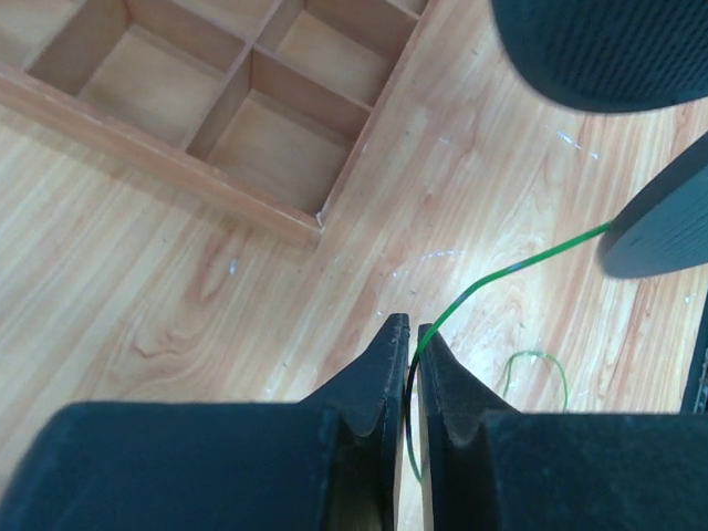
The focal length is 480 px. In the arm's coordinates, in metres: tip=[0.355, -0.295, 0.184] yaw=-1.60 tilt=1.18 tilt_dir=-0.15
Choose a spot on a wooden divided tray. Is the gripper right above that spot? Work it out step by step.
Wooden divided tray: pixel (221, 89)
Going straight down, the gripper lands at: (341, 370)
Gap right in the image ≈ -0.085 m
Gap up in the image ≈ 0.152 m
Image right, in the arm's axes = (cos(yaw), sin(yaw)) = (cos(-1.60), sin(-1.60)) = (-0.029, -1.000)
Image up, in the arm's axes = (-sin(yaw), cos(yaw)) = (1.000, -0.029)
Move = gap right × image right + gap up × image up = -0.085 × (-0.029, -1.000) + 0.152 × (1.000, -0.029) = (0.154, 0.081) m
Target = tip + move = (0.355, -0.295) + (0.154, 0.081) = (0.509, -0.214) m
Distance to move = √(0.154² + 0.081²) = 0.174 m
Lined up (within 0.02 m)? 0.174 ≥ 0.02, so no
